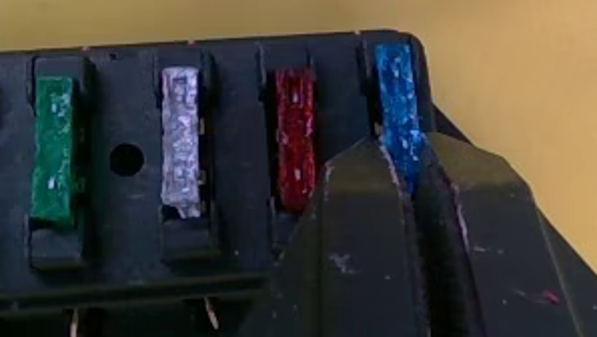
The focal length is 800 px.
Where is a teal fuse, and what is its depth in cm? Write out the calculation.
Position in the image: (57, 171)
Edges: (55, 225), (62, 77)
Size in pixels = √((62 − 55)² + (225 − 77)²) = 148 px
True size ≈ 2.0 cm
Distance = focal length × true size / size in pixels = 800 × 2.0 / 148 = 10.8 cm
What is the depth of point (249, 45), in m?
0.119
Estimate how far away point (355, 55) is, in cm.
11.8
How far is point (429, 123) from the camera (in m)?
0.110
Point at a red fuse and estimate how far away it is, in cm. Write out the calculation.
Position in the image: (291, 85)
Edges: (295, 69), (295, 211)
Size in pixels = 211 − 69 = 142 px
True size ≈ 2.0 cm
Distance = focal length × true size / size in pixels = 800 × 2.0 / 142 = 11.3 cm
